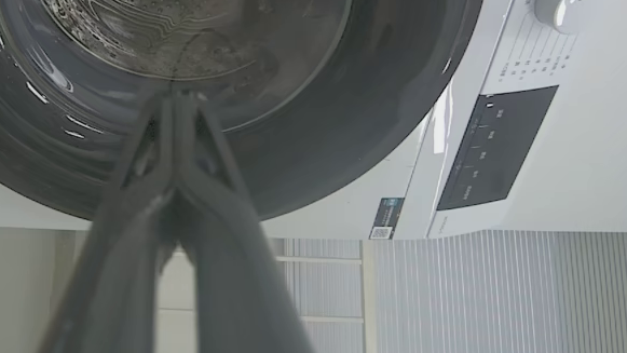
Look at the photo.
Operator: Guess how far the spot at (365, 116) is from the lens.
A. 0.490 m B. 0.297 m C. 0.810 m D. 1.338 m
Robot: A. 0.490 m
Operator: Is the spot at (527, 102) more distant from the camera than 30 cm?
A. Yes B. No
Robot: A. Yes
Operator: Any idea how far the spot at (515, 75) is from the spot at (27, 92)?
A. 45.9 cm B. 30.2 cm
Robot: A. 45.9 cm
